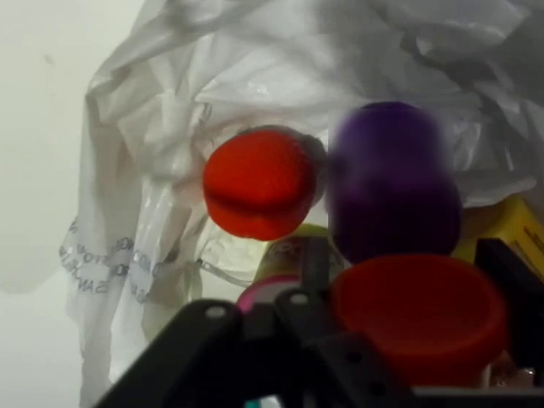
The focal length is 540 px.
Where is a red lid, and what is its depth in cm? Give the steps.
Position in the image: (419, 300)
Edge pixels: (367, 261), (488, 364)
Apparent span = sqrt((488 - 367)^2 + (364 - 261)^2) = 159 px
True span ≈ 4.1 cm
Distance = focal length * true span / apparent span = 540 * 4.1 / 159 = 13.9 cm
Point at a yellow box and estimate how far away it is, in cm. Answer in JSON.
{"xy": [504, 221], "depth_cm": 20.5}
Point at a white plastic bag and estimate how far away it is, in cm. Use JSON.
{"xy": [511, 80], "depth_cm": 20.9}
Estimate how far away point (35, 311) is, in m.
0.31
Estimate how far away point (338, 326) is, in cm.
11.6
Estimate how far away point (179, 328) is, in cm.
11.2
